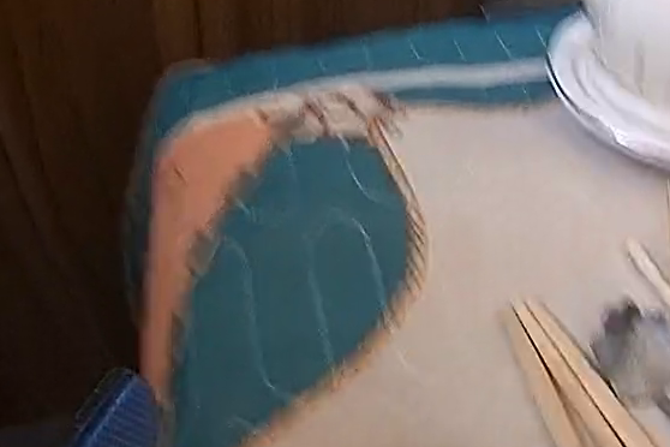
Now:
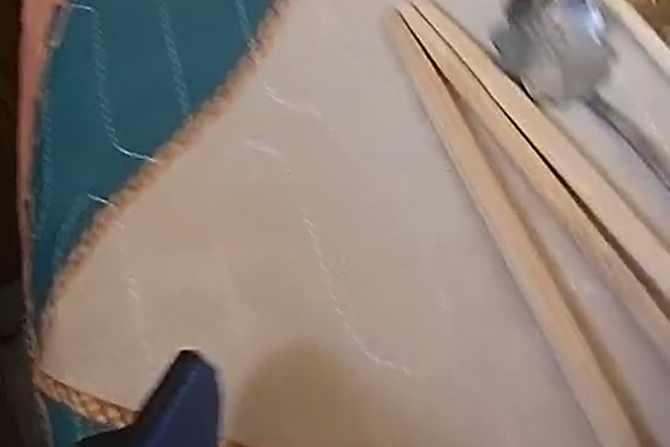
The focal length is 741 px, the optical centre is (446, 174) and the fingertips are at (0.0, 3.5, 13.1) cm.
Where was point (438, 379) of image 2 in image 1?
out of view
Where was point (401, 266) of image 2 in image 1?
out of view
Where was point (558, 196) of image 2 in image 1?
out of view
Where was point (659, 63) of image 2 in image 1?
out of view
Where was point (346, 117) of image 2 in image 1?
[467, 393]
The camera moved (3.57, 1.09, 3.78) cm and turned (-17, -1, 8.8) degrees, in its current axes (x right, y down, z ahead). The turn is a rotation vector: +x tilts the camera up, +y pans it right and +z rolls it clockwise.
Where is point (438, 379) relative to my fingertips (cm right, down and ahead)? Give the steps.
In image 1: out of view, so can't triangulate
Depth: about 13.0 cm
Right of the camera = (x - centre x) * depth / focal length = (438 - 446) * 13.0 / 741 = -0.1 cm
Down from the camera = (y - centre y) * depth / focal length = (379 - 174) * 13.0 / 741 = 3.6 cm
From the fingertips = (right, down, depth) - fingertips = (-0.1, 3.6, 13.0) - (0.0, 3.5, 13.1) = (-0.1, 0.1, -0.1) cm
Between the fingers? yes
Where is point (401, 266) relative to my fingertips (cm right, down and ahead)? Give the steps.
In image 1: out of view, so can't triangulate
Depth: about 14.2 cm
Right of the camera = (x - centre x) * depth / focal length = (401 - 446) * 14.2 / 741 = -0.9 cm
Down from the camera = (y - centre y) * depth / focal length = (266 - 174) * 14.2 / 741 = 1.8 cm
From the fingertips = (right, down, depth) - fingertips = (-0.9, 1.8, 14.2) - (0.0, 3.5, 13.1) = (-0.9, -1.7, 1.1) cm
Between the fingers? no
